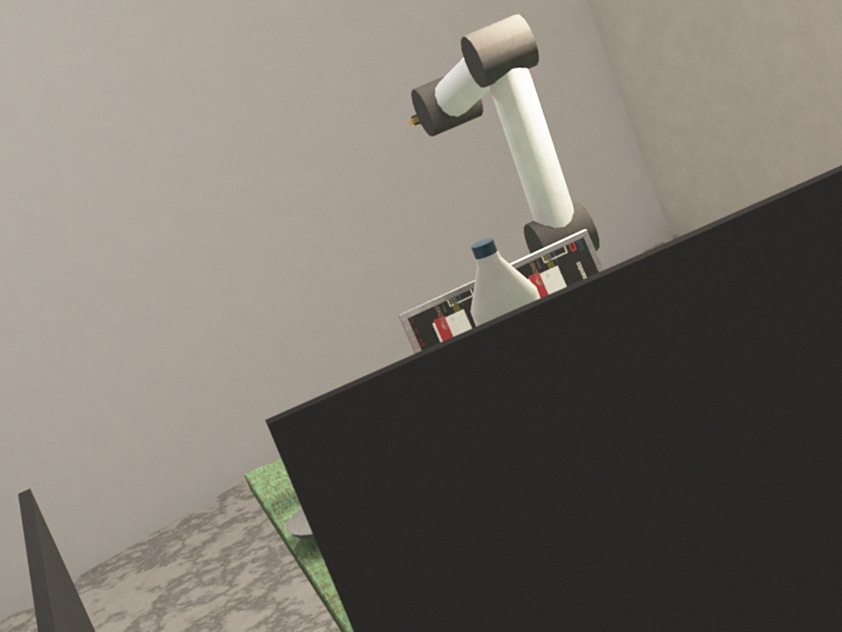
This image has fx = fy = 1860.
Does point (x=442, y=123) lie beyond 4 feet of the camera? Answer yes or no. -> yes
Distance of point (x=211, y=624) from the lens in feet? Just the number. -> 14.7
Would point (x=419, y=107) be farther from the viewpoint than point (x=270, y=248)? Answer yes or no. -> no
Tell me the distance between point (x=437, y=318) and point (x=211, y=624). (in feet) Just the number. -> 6.7
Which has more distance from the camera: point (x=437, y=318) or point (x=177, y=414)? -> point (x=177, y=414)
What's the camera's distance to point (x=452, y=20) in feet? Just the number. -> 19.3
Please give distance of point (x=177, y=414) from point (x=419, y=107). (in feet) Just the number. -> 8.6
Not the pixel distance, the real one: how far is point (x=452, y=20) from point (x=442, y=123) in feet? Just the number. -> 10.0
